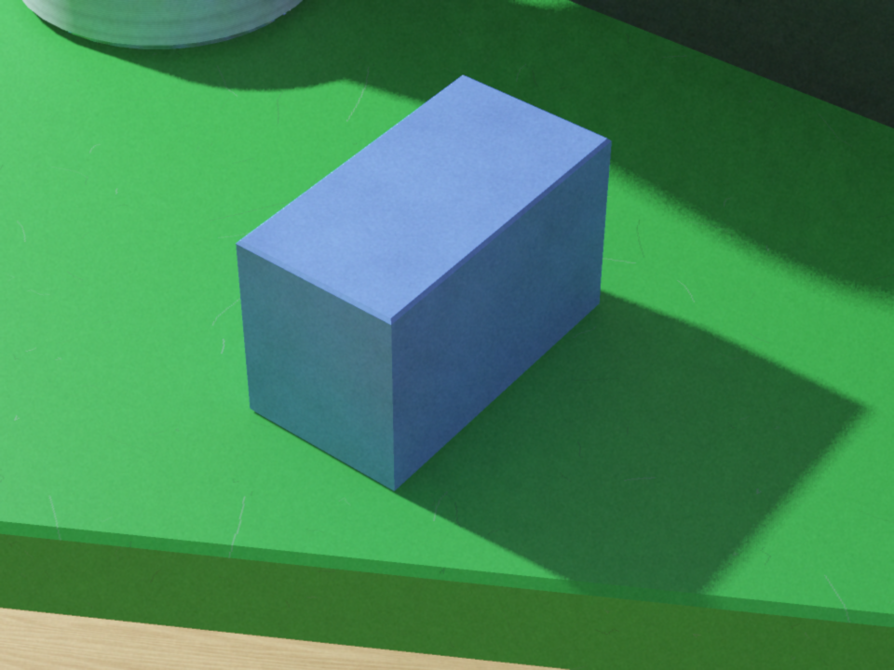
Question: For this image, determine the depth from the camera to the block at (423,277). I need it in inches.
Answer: 16.6

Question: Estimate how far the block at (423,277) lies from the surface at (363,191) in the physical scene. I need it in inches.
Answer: 1.3

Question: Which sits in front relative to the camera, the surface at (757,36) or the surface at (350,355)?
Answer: surface at (350,355)

